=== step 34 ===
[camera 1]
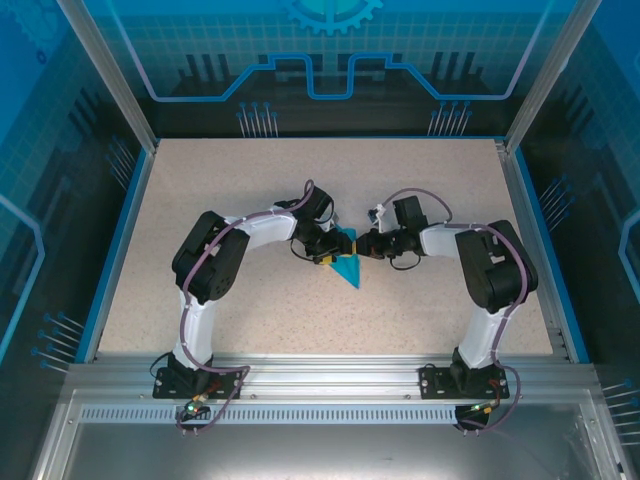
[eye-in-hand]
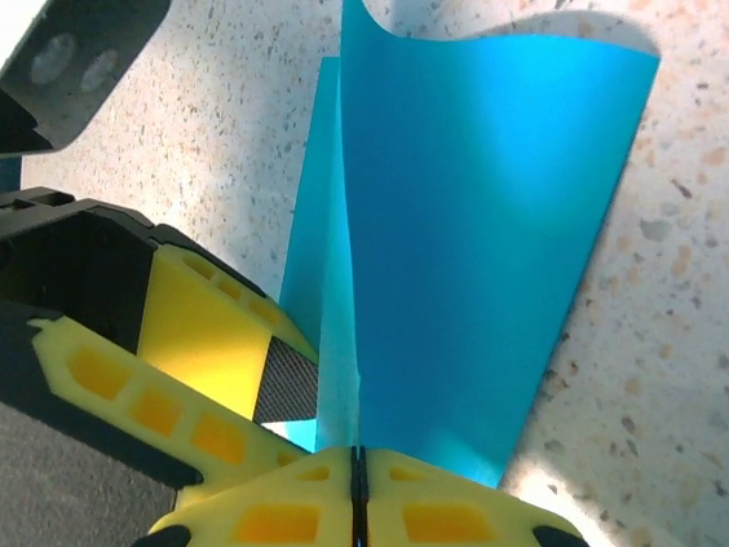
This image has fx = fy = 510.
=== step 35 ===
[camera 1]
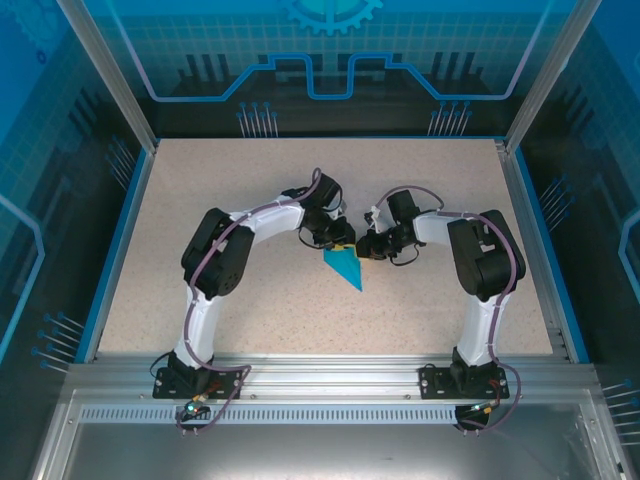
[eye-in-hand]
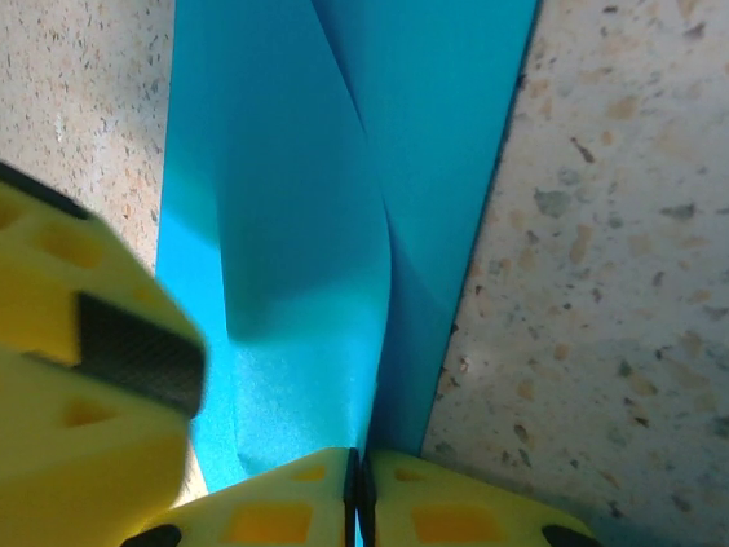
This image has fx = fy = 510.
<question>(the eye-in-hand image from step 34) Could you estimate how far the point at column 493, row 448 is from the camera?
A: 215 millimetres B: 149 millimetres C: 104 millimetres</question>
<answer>C</answer>
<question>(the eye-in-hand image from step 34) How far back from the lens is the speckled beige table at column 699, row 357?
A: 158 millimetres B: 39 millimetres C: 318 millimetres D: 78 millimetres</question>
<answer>D</answer>
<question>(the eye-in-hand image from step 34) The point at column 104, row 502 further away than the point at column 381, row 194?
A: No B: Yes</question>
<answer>A</answer>
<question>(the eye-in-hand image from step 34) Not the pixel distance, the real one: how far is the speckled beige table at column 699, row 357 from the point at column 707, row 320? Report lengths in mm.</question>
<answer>6 millimetres.</answer>
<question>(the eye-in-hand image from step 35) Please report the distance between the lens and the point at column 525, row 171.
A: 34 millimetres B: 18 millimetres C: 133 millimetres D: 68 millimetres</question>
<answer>D</answer>
